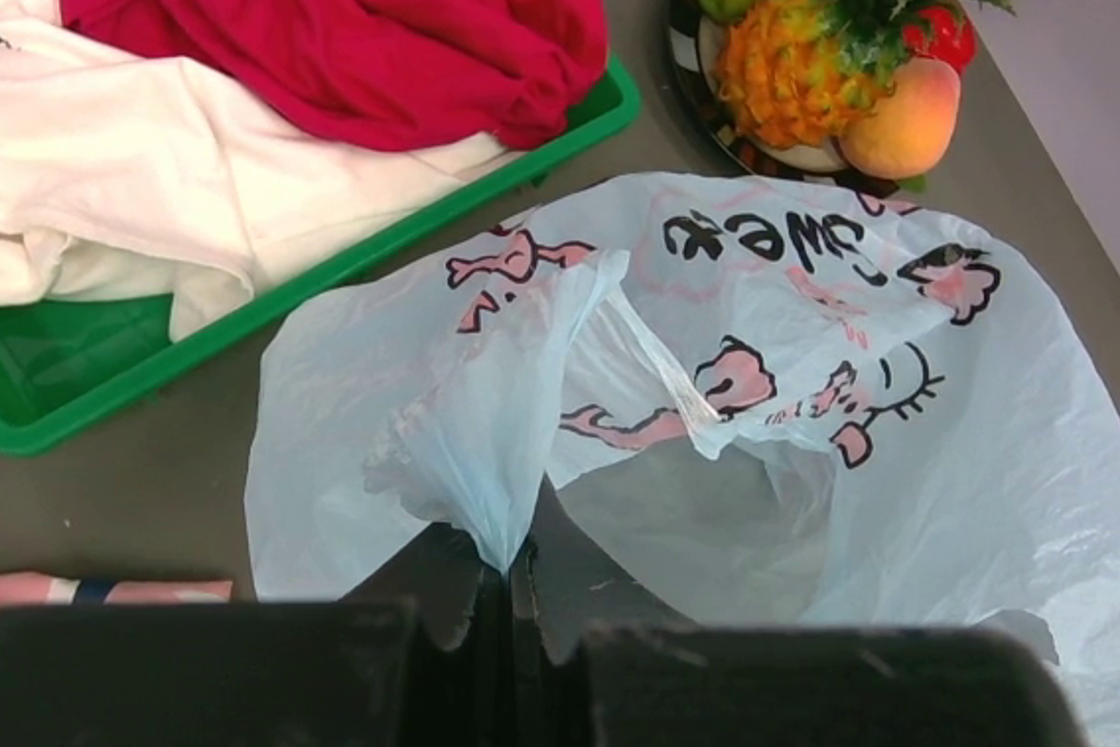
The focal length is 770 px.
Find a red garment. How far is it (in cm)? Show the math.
Position in the image: (395, 26)
Edge pixels: (68, 25), (604, 25)
Span in the image = 604 − 68 = 536 px
Physical span ≈ 27.5 cm
Depth = focal length × physical span ÷ span in the image = 770 × 27.5 ÷ 536 = 39.5 cm
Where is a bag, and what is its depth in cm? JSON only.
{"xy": [744, 381], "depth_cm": 19.7}
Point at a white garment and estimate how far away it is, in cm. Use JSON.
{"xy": [44, 164], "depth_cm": 36.1}
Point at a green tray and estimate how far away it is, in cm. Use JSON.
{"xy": [34, 373], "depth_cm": 36.8}
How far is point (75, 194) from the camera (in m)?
0.356
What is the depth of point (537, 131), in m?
0.425
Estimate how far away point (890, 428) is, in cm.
24.6
